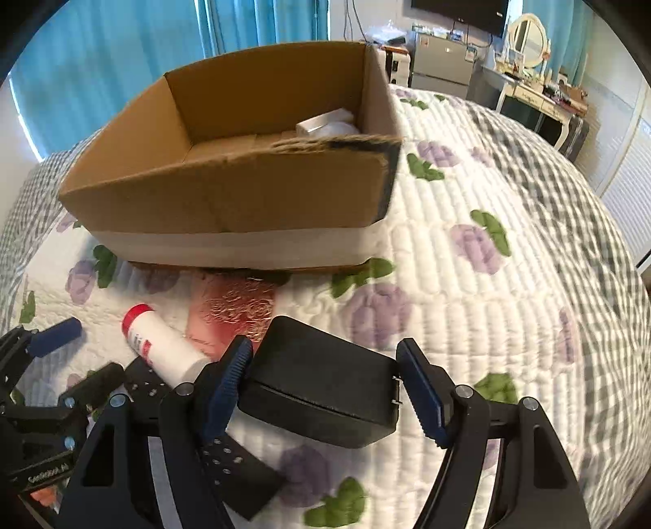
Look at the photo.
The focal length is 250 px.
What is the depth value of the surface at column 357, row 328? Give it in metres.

approx. 0.155 m

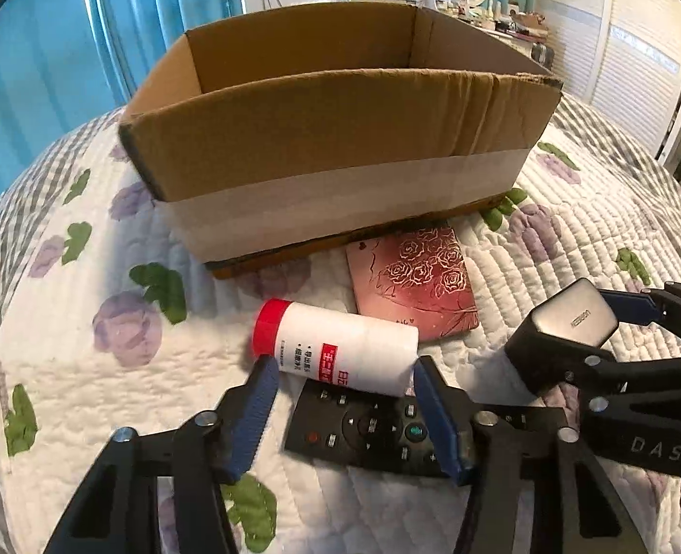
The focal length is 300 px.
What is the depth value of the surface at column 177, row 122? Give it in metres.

approx. 0.078 m

